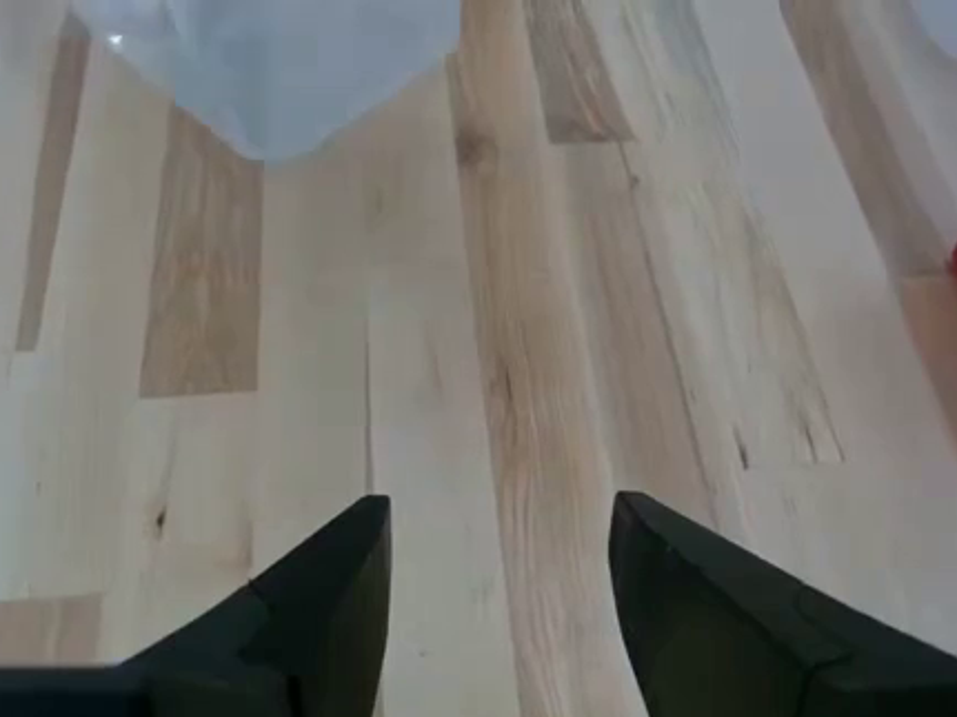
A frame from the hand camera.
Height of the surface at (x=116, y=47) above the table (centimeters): 0.0
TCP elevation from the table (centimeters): 14.7
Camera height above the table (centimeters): 25.4
